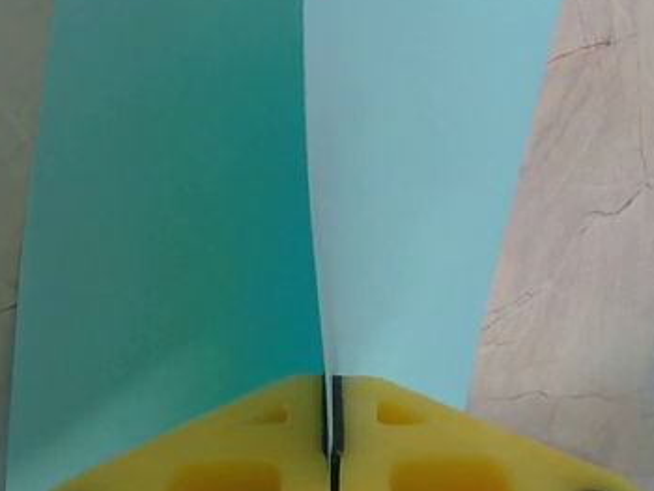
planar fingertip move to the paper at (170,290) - 0.9 inches to the left, then 0.3 inches up
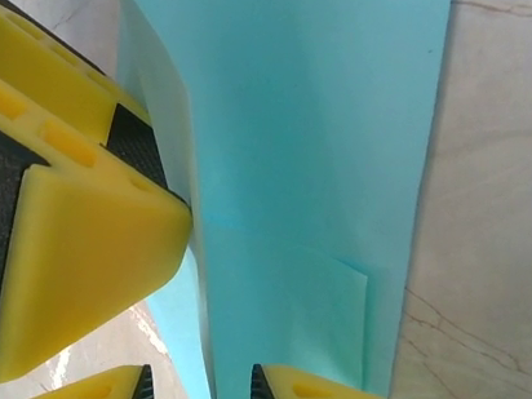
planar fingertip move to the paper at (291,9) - 0.7 inches to the right, then 2.4 inches up
